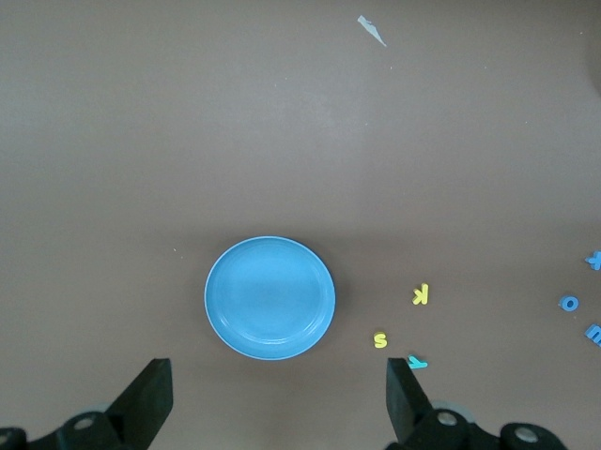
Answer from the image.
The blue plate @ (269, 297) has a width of 19.7 centimetres.
